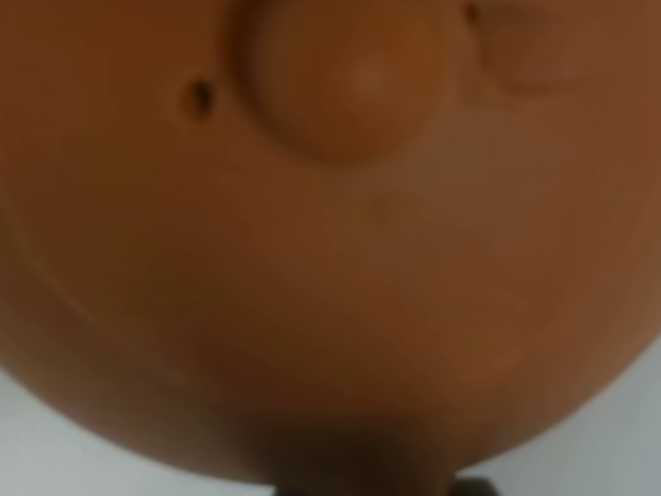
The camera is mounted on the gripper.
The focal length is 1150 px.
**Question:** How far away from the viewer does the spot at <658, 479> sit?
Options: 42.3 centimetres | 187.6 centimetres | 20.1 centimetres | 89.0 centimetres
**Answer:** 42.3 centimetres

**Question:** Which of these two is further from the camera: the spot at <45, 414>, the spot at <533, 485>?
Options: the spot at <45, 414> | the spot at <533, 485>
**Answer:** the spot at <533, 485>

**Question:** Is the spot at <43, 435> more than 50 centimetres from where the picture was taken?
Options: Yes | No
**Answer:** No

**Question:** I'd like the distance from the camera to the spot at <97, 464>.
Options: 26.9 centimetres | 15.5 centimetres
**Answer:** 26.9 centimetres

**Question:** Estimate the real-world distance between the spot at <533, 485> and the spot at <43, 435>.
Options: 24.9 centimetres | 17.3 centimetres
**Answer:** 24.9 centimetres

